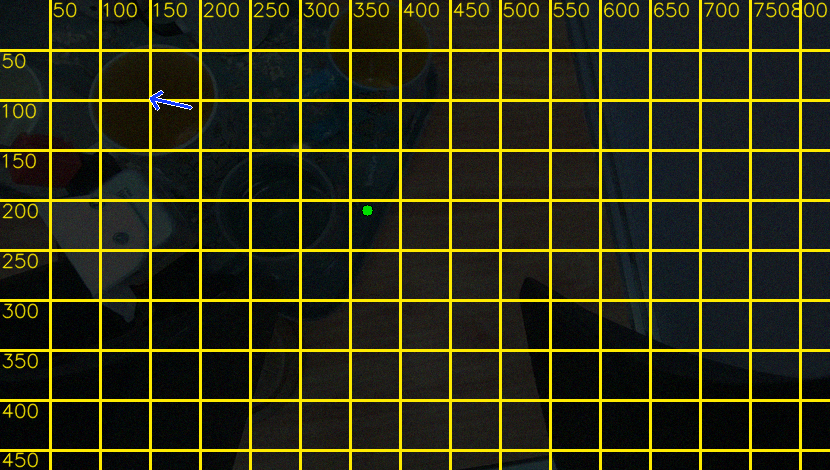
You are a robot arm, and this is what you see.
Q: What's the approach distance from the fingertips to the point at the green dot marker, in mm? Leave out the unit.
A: 207
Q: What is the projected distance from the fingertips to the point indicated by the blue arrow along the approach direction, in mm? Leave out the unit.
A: 219
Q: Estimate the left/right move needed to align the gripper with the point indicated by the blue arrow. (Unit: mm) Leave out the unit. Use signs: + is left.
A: 205
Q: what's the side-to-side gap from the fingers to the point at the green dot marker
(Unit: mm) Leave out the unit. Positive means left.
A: 38
